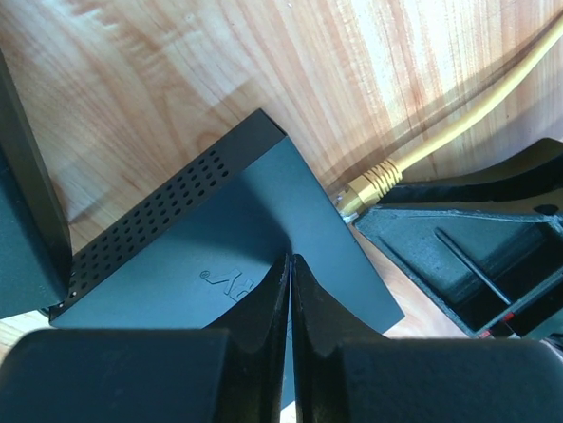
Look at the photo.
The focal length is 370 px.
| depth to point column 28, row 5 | 9.3 cm |
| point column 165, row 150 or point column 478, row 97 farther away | point column 478, row 97 |
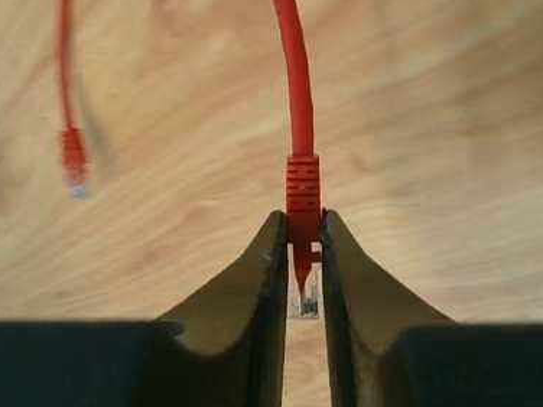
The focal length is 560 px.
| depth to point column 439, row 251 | 20.2 cm |
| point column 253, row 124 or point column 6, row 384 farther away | point column 253, row 124 |
